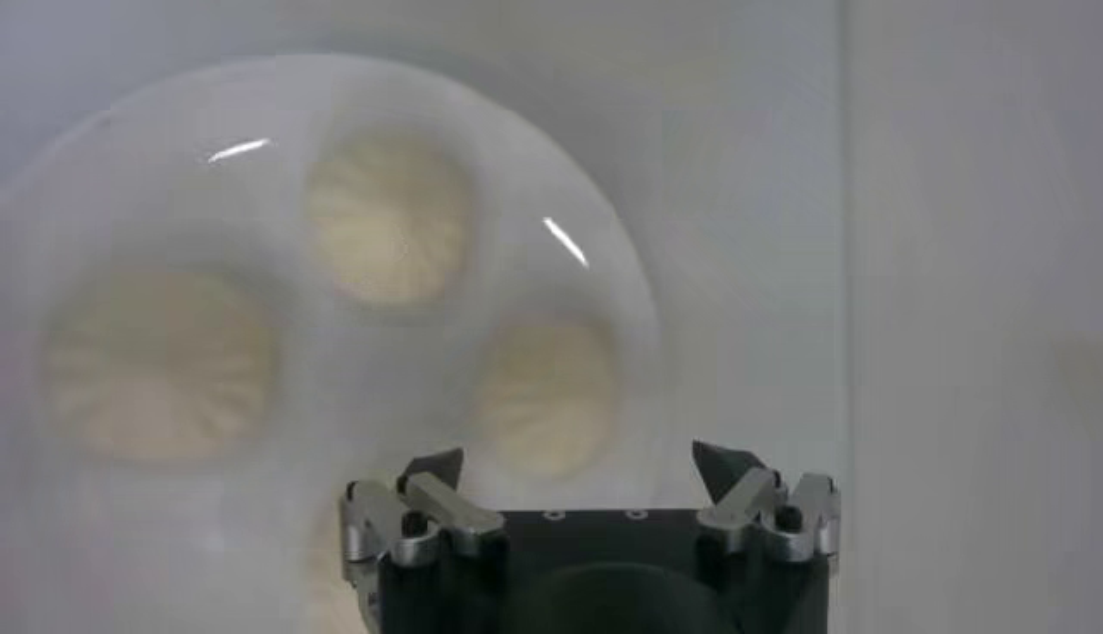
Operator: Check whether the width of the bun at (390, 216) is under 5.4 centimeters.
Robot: no
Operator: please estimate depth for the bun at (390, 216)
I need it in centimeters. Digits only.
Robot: 28.3
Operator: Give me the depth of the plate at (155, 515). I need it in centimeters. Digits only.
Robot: 23.9
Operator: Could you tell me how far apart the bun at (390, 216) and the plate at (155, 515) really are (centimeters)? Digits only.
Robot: 16.7
